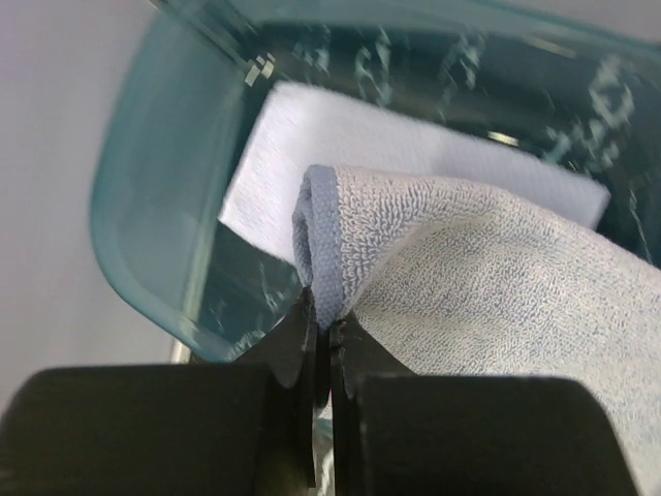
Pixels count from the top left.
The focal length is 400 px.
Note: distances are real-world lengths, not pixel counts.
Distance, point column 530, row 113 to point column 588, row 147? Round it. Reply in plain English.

The vector from point column 530, row 113 to point column 588, row 147 has a length of 4 cm.

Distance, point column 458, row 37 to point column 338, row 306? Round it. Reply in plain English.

The vector from point column 458, row 37 to point column 338, row 306 has a length of 25 cm.

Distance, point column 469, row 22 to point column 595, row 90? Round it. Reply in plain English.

The vector from point column 469, row 22 to point column 595, row 90 has a length of 9 cm.

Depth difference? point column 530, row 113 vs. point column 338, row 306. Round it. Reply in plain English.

Subtracting the depth of point column 338, row 306 from that of point column 530, row 113 gives 15 cm.

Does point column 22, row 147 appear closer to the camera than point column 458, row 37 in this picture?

Yes.

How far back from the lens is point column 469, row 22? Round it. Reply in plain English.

In this image, the depth of point column 469, row 22 is roughly 27 cm.

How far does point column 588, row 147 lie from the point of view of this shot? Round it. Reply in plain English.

Judging by eye, point column 588, row 147 is 26 cm from the camera.

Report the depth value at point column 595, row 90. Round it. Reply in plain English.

In camera coordinates, point column 595, row 90 has a depth of 26 cm.

